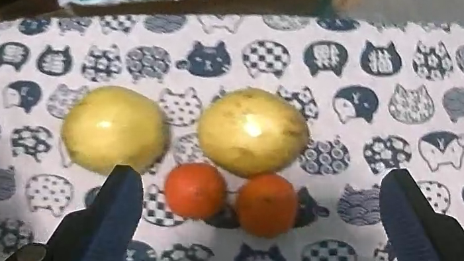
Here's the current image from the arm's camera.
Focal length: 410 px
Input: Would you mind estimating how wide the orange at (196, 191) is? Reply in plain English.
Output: In reality, the orange at (196, 191) is 4.4 cm wide.
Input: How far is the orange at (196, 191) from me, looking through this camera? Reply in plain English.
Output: Seen from the camera, the orange at (196, 191) lies at a depth of 27.3 cm.
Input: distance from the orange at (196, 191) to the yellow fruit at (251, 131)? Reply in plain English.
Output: The real-world distance between the orange at (196, 191) and the yellow fruit at (251, 131) is approximately 5.7 cm.
